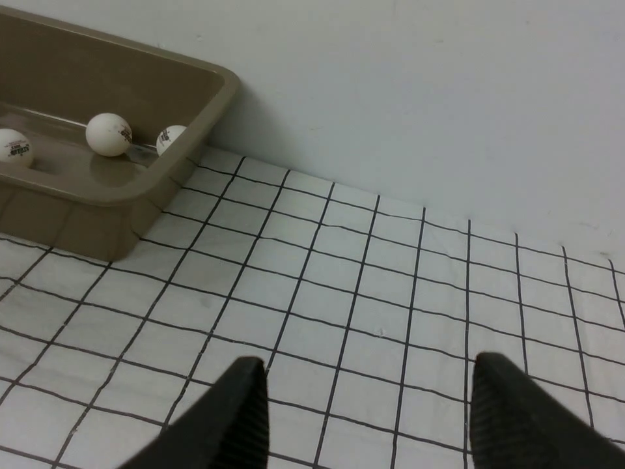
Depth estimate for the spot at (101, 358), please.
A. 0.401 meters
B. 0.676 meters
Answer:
A.
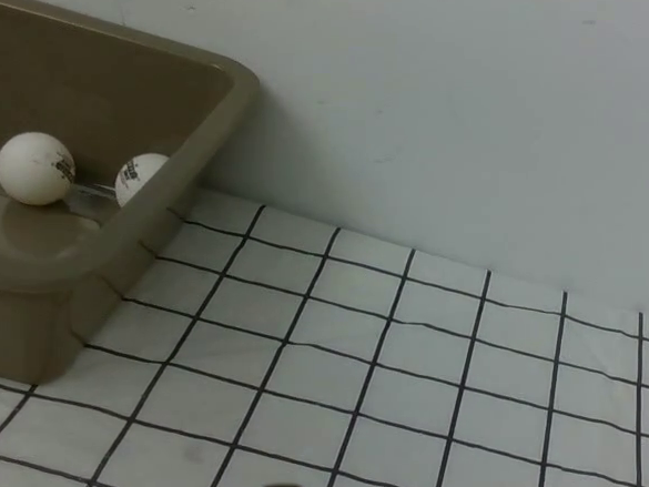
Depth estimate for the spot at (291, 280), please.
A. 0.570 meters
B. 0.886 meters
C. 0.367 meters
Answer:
A.
